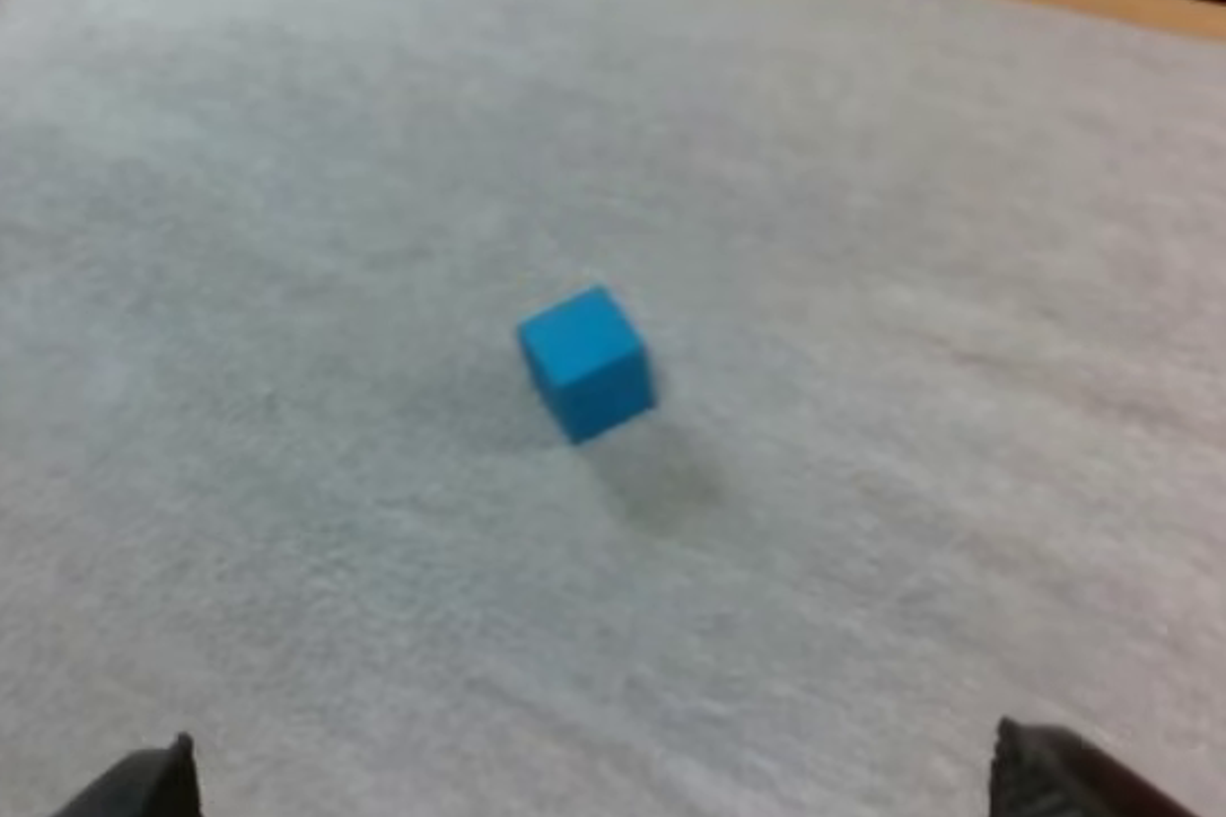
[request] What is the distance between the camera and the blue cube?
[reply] Around 548 millimeters.
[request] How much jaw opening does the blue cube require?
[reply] Somewhere near 46 millimeters.
